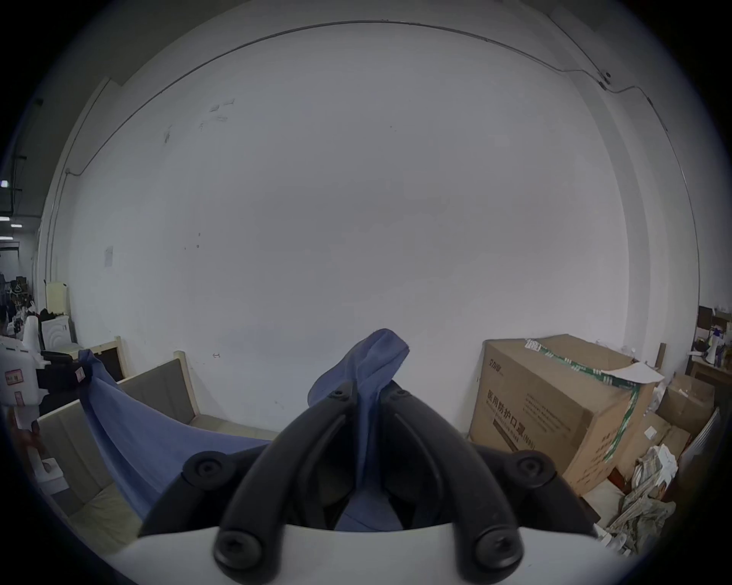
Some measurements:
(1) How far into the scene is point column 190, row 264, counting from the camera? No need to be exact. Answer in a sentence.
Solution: The z-distance from the camera to point column 190, row 264 is 34 in.
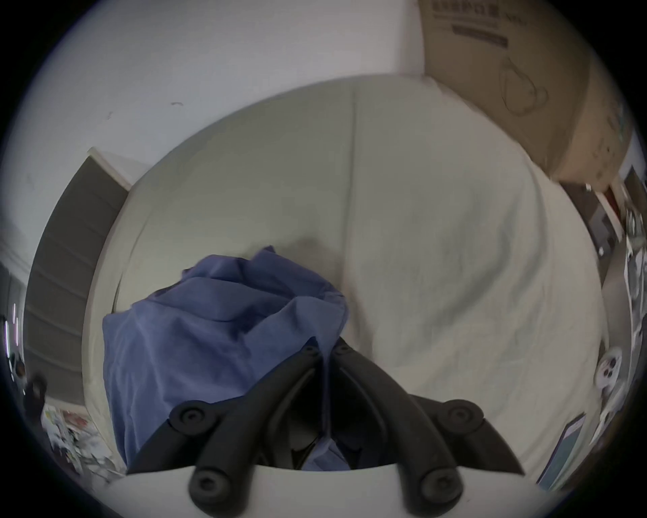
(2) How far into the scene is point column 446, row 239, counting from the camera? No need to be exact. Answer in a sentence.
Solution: The z-distance from the camera to point column 446, row 239 is 6 in.
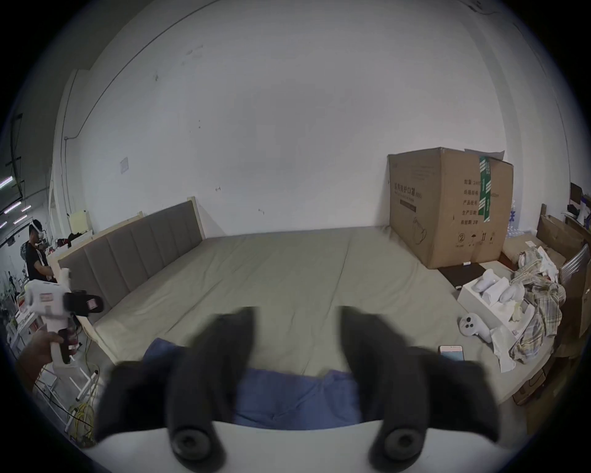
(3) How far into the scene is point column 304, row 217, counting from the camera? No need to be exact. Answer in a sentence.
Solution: The z-distance from the camera to point column 304, row 217 is 48 in.
